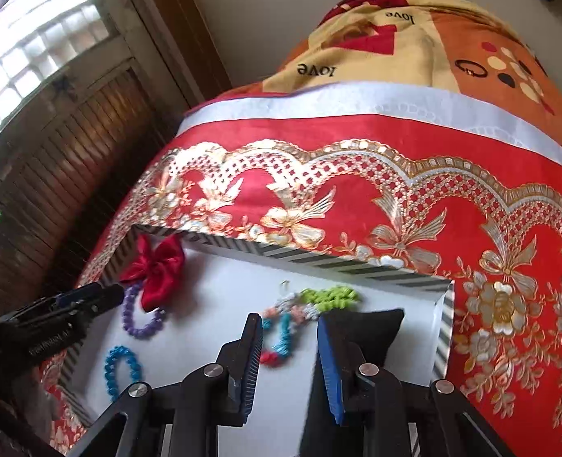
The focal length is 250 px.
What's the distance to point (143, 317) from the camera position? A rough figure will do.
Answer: Estimated at 0.22 metres.
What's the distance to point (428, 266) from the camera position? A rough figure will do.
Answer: Estimated at 0.18 metres.
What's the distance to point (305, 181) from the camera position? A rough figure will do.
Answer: Estimated at 0.25 metres.
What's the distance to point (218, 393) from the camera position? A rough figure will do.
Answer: Estimated at 0.06 metres.
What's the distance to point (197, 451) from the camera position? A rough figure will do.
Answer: Estimated at 0.04 metres.
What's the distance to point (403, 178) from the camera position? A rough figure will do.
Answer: Estimated at 0.21 metres.
